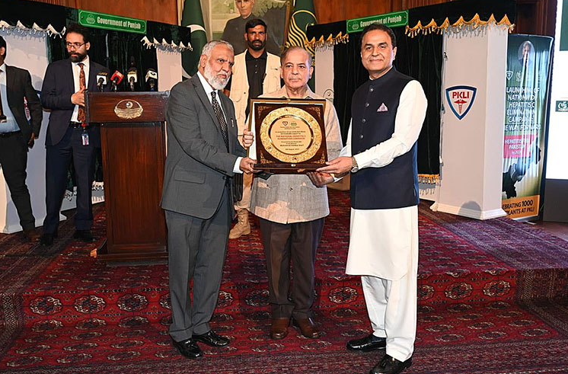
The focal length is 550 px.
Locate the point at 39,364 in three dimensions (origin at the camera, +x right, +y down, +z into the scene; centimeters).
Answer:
(-132, 96, 298)

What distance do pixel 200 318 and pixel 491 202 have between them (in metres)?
3.72

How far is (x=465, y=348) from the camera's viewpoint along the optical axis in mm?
3170

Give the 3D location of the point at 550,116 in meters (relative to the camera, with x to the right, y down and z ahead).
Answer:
(3.09, -0.82, 6.42)

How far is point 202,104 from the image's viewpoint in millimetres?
2813

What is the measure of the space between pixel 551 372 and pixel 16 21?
509 centimetres

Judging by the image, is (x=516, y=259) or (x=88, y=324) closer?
(x=88, y=324)

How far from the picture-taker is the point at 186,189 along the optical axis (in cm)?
281

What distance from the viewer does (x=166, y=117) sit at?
287 cm

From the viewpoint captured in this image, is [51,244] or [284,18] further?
[284,18]

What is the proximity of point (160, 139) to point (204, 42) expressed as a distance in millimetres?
3911

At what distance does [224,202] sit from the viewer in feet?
9.87

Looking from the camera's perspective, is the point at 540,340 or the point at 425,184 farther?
the point at 425,184

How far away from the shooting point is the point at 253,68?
15.6ft

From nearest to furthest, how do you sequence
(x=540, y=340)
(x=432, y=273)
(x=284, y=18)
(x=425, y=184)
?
1. (x=540, y=340)
2. (x=432, y=273)
3. (x=425, y=184)
4. (x=284, y=18)

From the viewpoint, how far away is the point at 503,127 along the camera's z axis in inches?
224

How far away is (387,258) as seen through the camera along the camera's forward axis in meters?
2.75

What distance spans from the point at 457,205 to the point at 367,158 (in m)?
3.62

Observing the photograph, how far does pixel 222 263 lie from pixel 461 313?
1734 mm

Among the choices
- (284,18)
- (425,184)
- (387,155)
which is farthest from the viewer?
(284,18)

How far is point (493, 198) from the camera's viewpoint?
5.71 metres

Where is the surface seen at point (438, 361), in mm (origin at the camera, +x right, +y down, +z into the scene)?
(836, 941, 2999)

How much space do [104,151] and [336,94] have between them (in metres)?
3.80
